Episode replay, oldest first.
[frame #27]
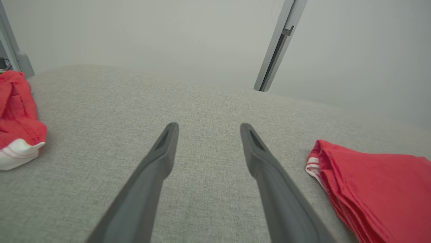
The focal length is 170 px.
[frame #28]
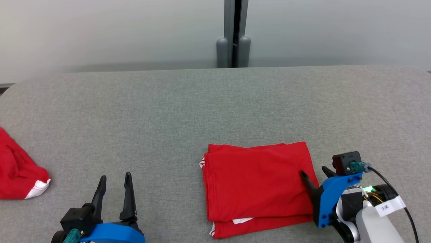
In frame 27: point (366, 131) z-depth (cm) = 32.8
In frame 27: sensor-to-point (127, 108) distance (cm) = 25.0
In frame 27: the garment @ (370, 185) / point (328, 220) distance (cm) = 5.9
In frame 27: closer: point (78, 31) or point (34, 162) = point (34, 162)
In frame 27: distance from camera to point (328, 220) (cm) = 16.0
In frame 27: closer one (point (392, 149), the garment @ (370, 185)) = garment @ (370, 185)
